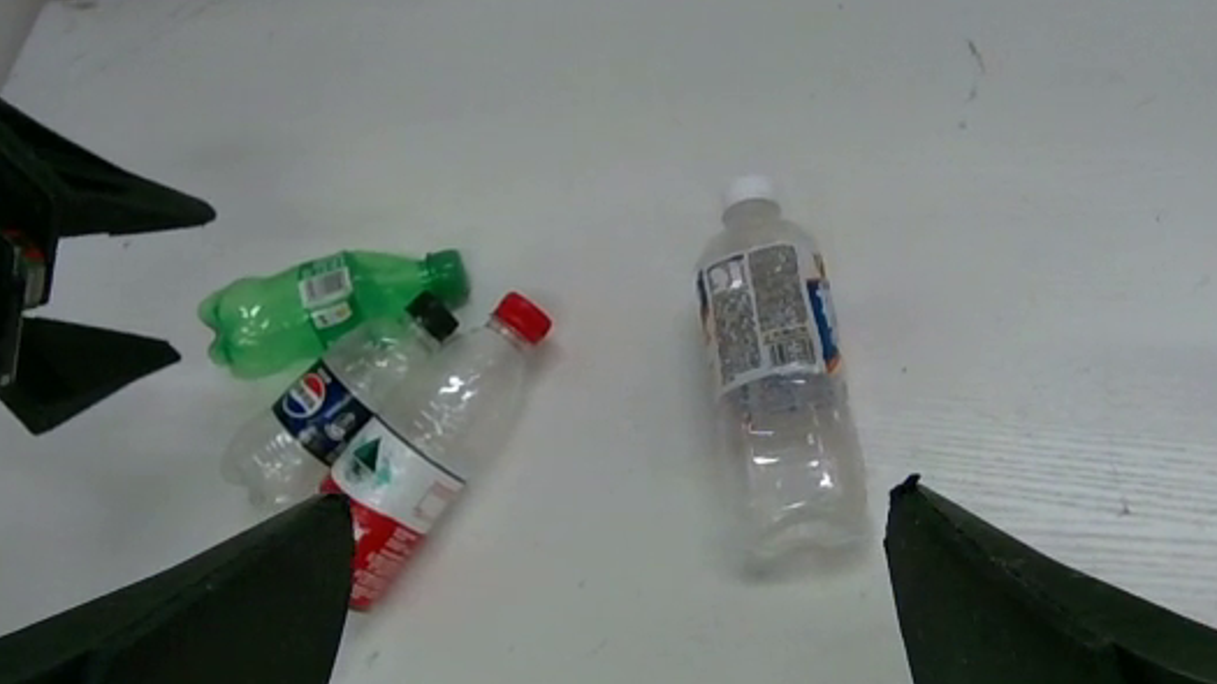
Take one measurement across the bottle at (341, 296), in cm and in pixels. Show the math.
Physical size ≈ 15.8 cm
Edge pixels: (212, 340), (460, 257)
Size in pixels = √((460 - 212)² + (340 - 257)²) = 262 px
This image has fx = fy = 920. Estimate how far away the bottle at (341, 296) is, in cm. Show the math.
Distance = focal length · physical size / size in pixels = 920 · 15.8 / 262 = 55.5 cm
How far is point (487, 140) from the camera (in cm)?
61.9
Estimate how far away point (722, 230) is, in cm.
49.4
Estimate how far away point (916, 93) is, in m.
0.535
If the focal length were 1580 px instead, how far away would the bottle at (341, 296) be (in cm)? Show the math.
Distance = focal length · physical size / size in pixels = 1580 · 15.8 / 262 = 95.3 cm
